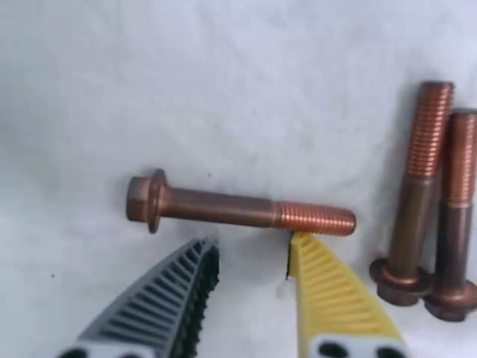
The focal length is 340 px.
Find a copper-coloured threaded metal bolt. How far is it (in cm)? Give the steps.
Position in the image: (403, 283)
Opposite edges: (397, 304), (422, 83)
Apparent size = sqrt((422 - 397)**2 + (304 - 83)**2) = 222 px
Actual size ~ 7.6 cm
Depth = focal length * actual size / apparent size = 340 * 7.6 / 222 = 11.6 cm
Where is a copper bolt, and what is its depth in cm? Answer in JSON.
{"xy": [452, 298], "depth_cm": 12.2}
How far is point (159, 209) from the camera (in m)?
0.112
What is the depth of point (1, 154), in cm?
11.3
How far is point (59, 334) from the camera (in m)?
0.142
